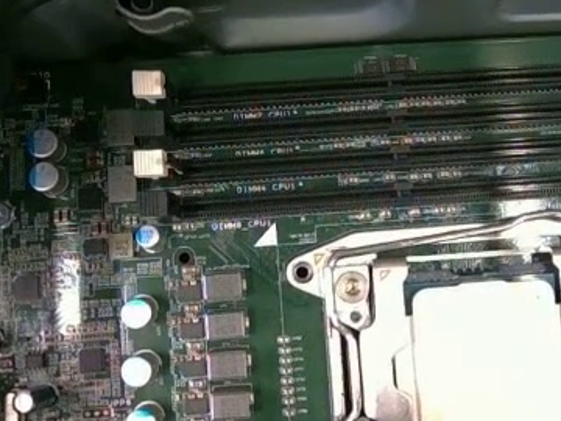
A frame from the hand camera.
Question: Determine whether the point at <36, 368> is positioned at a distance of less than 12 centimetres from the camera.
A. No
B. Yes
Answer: A

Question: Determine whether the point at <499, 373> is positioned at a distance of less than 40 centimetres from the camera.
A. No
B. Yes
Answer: B

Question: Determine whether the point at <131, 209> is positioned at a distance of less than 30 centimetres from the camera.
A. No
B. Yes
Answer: B

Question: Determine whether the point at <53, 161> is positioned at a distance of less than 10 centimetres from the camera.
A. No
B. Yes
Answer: A

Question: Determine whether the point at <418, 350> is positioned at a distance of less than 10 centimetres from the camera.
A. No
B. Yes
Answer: A

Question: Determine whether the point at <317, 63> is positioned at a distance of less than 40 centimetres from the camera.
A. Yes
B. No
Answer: A

